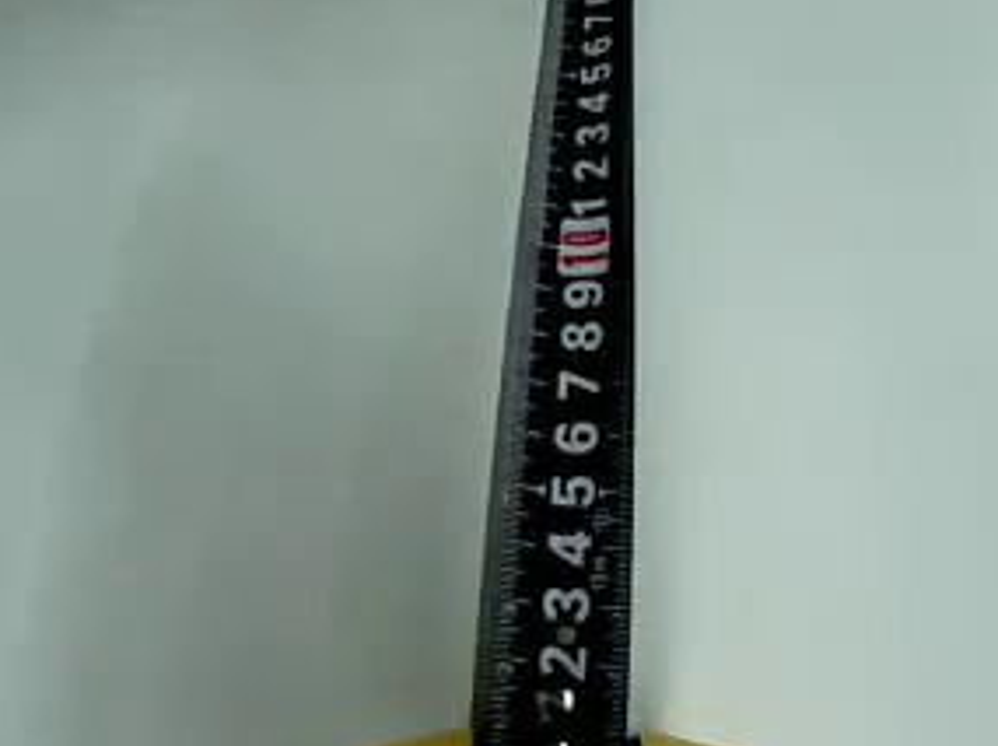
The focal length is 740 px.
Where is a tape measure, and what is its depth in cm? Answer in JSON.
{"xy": [562, 537], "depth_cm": 12.5}
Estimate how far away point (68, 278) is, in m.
0.154
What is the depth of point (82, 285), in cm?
15.3
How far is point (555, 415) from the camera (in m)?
0.137
